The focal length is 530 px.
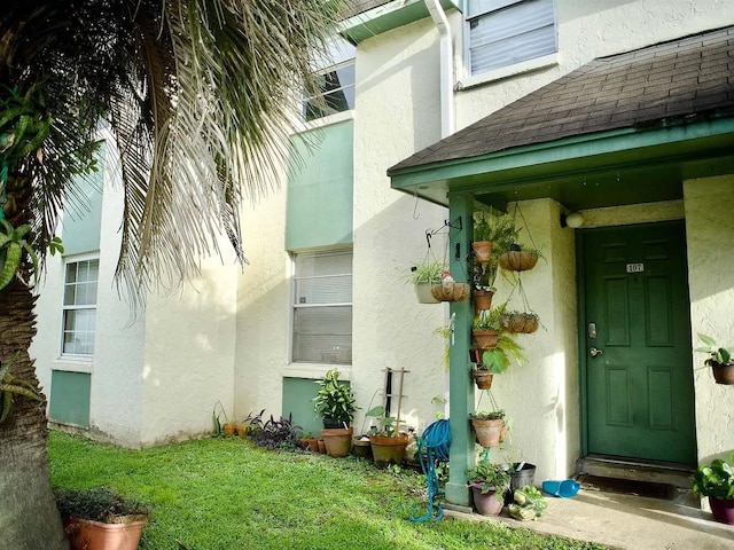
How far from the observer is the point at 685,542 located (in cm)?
394

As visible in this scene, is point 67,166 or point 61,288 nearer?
point 67,166

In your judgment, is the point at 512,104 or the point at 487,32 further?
the point at 487,32

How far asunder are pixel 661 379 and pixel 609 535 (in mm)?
2034

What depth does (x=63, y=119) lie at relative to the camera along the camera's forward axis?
14.3 feet

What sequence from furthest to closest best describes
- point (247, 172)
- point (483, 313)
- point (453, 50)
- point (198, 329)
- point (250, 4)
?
point (198, 329), point (453, 50), point (483, 313), point (247, 172), point (250, 4)

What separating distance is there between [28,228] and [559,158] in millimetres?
3794

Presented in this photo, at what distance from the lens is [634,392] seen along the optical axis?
5602 mm

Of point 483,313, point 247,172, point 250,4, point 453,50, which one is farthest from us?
point 453,50

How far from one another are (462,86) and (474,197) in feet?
6.83

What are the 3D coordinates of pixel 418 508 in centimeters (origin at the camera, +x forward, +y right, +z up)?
(475, 46, -209)

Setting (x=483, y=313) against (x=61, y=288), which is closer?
(x=483, y=313)

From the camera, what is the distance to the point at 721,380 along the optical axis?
425 cm

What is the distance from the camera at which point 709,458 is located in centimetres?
459

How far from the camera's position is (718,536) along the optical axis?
4008 millimetres

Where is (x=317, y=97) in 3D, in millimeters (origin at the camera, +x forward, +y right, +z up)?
(4051, -381, 1352)

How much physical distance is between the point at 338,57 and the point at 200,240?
571 centimetres

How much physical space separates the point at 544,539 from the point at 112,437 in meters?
6.21

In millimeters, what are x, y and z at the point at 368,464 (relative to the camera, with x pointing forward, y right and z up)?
(6387, 21, -2283)

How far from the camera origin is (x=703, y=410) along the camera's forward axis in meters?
4.65

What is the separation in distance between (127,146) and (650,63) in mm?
4731

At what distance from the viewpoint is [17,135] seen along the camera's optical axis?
3359mm

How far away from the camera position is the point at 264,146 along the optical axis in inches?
154
